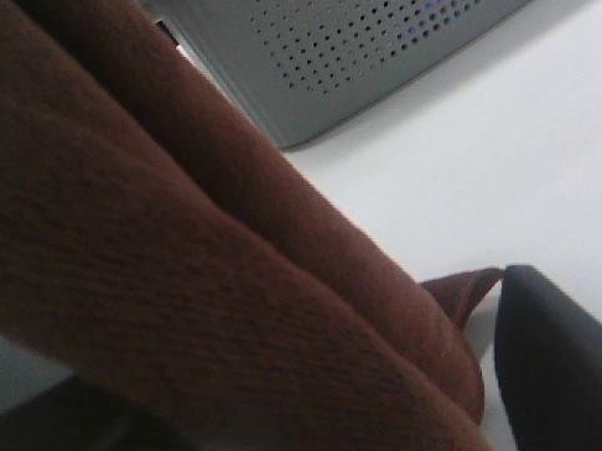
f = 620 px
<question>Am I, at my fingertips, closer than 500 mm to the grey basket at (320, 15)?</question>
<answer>yes</answer>
